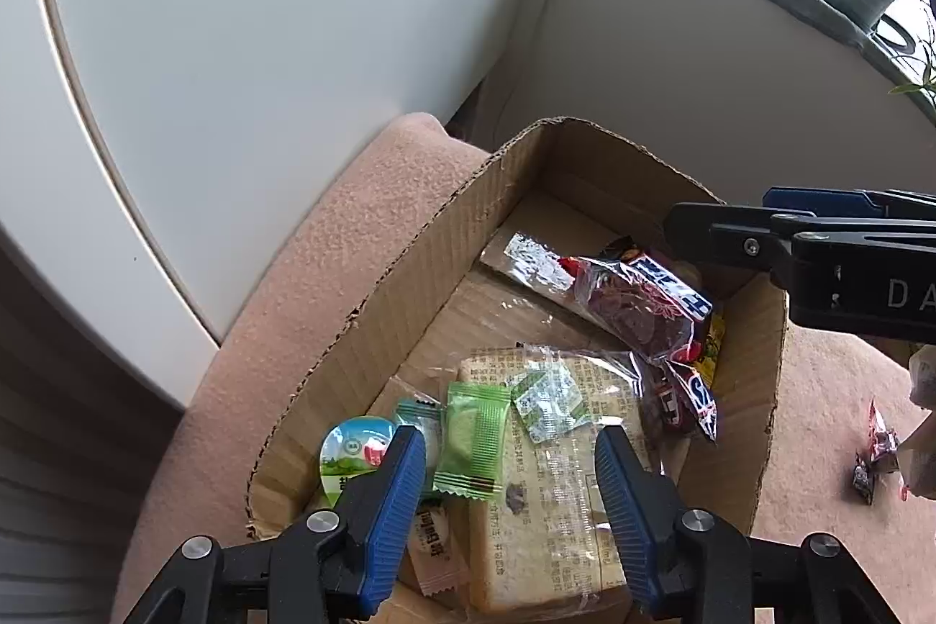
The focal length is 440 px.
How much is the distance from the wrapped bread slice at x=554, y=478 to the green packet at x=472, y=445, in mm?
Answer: 34 mm
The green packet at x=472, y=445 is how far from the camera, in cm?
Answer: 16.4 cm
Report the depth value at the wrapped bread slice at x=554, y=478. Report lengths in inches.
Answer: 6.3 in
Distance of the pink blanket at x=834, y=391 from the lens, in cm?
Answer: 27.4 cm
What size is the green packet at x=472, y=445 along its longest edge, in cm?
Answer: 4.5 cm
